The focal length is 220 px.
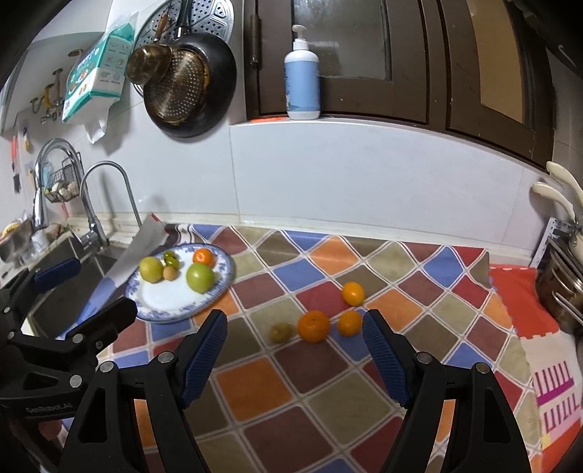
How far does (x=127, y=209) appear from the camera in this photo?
1.754ft

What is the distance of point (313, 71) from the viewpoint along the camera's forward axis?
28.4cm

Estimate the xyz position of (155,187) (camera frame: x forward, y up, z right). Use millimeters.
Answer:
(468, 155, -346)

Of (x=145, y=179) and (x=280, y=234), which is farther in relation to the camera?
(x=145, y=179)

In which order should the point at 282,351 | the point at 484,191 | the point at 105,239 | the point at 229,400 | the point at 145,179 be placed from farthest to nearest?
the point at 105,239, the point at 145,179, the point at 484,191, the point at 282,351, the point at 229,400

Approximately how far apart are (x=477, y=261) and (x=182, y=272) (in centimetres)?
58.1

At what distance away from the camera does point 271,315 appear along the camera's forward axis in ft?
1.01

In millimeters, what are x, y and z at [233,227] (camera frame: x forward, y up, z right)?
(444, 46, -125)

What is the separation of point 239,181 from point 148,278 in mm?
254

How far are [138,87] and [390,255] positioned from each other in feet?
2.17

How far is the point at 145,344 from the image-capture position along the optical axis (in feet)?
0.82

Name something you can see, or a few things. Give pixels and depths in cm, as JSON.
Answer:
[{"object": "yellow-green fruit", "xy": [151, 269], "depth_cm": 34.4}, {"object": "small olive fruit", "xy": [280, 332], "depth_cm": 26.1}, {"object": "blue-and-white plate", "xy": [164, 298], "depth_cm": 33.0}, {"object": "green apple", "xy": [200, 278], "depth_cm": 32.4}]

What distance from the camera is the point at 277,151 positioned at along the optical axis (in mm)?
368

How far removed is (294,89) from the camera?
30.5 cm

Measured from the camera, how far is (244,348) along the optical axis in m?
0.26

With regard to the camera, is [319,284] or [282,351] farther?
[319,284]

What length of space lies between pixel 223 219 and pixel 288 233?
0.516 ft

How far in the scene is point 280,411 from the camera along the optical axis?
192 millimetres
